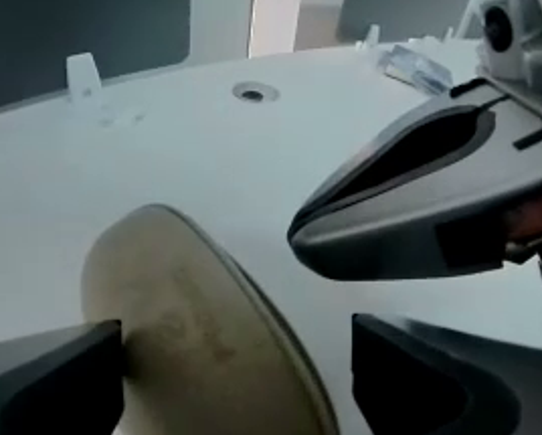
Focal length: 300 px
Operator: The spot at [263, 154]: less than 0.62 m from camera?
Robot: Yep
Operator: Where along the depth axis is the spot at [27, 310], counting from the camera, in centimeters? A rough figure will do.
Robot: 16
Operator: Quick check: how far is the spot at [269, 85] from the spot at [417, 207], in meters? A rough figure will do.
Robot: 0.38
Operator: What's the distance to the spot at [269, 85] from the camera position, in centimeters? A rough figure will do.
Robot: 42
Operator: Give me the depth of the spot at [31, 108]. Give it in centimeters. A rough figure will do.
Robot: 30
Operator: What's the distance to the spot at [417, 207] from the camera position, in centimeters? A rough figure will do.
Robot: 9
